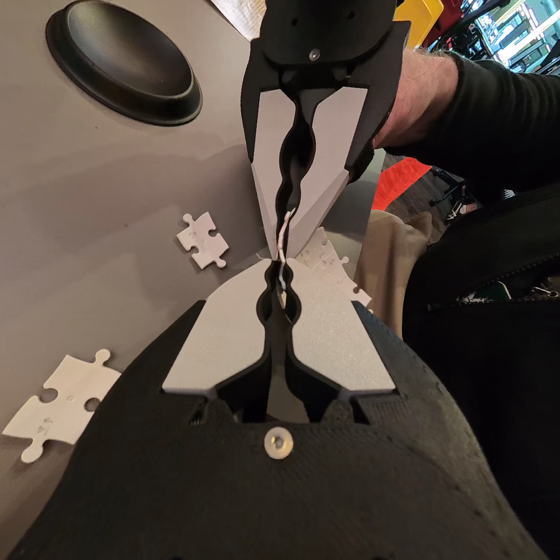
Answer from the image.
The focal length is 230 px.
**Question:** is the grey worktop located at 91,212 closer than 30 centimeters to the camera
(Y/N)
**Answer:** Y

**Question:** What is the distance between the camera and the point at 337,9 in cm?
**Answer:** 12.2 centimeters

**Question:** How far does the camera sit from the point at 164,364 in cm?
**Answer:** 6.9 centimeters

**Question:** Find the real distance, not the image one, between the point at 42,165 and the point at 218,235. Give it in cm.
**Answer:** 9.4 centimeters

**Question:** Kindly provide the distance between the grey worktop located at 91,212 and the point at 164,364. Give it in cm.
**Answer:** 10.8 centimeters

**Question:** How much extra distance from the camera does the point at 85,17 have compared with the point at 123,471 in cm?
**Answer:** 10.0 centimeters

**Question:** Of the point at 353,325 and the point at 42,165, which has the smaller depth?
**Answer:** the point at 353,325

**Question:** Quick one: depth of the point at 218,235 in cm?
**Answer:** 16.1 centimeters

